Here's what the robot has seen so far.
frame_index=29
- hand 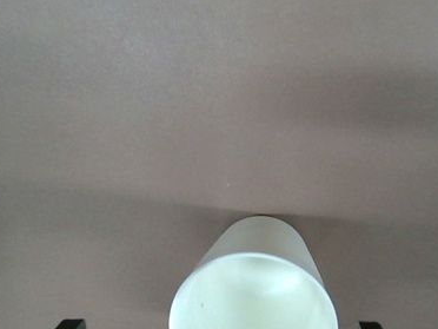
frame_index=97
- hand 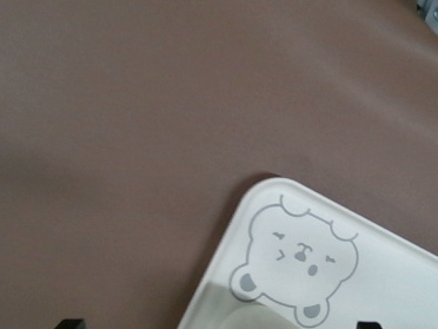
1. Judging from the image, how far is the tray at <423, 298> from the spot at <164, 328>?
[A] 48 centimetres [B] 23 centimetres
B
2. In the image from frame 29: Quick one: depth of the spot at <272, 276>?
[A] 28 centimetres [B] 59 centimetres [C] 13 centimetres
A
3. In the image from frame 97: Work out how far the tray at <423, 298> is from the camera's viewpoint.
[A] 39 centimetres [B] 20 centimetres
A
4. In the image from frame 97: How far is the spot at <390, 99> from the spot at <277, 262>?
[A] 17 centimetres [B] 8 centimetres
A
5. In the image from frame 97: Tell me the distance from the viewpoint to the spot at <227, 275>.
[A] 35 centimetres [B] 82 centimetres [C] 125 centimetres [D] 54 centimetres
A
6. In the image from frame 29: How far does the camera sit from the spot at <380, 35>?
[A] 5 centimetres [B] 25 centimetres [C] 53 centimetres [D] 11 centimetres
B
